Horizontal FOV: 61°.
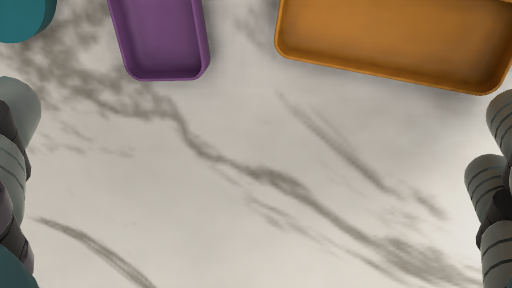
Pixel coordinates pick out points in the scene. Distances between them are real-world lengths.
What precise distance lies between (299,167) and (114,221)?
0.165 meters

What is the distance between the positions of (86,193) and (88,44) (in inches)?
5.01

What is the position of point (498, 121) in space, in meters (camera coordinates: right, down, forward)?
(0.106, -0.010, 0.189)

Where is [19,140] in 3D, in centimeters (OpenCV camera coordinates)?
(-9.7, -0.1, 17.7)

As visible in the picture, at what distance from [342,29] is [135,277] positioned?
0.929 ft

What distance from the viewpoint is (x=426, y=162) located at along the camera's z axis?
27.4cm

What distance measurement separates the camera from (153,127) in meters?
0.298

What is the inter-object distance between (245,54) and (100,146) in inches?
5.27

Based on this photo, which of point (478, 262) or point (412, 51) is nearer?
point (412, 51)

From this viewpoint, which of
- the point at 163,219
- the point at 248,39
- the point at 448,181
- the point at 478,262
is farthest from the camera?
the point at 163,219

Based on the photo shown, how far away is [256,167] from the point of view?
0.985 ft

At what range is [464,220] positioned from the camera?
291 millimetres

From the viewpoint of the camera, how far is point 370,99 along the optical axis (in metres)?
0.258

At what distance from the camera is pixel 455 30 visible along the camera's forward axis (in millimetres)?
227

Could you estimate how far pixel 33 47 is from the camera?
11.13 inches

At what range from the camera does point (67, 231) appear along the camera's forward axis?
373 millimetres

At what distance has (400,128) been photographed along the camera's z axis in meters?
0.265

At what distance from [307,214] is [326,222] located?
0.050ft

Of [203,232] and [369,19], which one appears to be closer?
[369,19]

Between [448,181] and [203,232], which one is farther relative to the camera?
[203,232]

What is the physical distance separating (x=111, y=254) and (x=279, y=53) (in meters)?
0.246

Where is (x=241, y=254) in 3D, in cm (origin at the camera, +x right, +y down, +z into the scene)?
(-1.2, 8.9, 34.8)

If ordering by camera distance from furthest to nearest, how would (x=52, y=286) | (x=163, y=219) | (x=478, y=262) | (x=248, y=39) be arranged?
(x=52, y=286) > (x=163, y=219) > (x=478, y=262) > (x=248, y=39)
